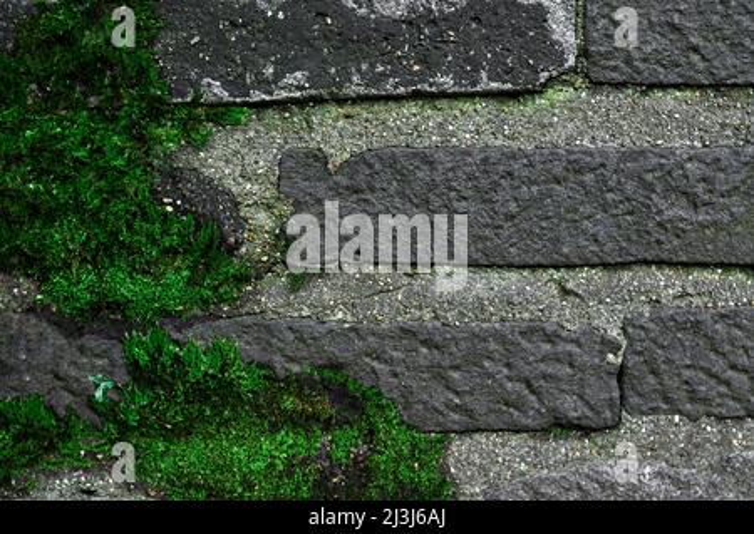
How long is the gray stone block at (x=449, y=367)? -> 8.1 in
